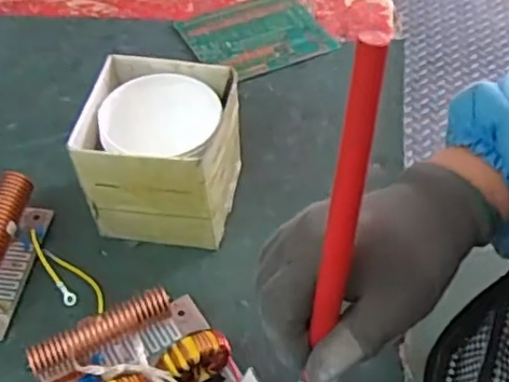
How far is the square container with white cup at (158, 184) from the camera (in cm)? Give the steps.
Edge pixels: (153, 58), (153, 243)
Physical span ≈ 15.4 cm
Span in pixels = 243 - 58 = 185 px
Focal length ≈ 650 px
Distance from the camera = focal length · physical span / span in pixels = 650 · 15.4 / 185 = 54.1 cm
